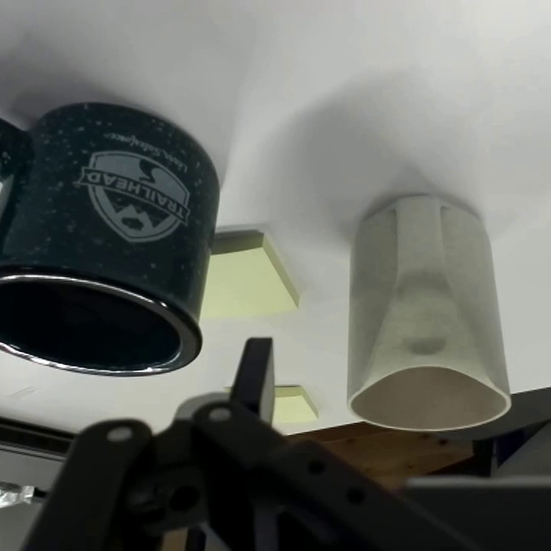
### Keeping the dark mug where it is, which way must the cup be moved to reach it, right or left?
Left.

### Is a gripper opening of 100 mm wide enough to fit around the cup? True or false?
True.

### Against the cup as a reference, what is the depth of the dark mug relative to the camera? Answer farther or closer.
Closer.

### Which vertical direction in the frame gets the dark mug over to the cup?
Down.

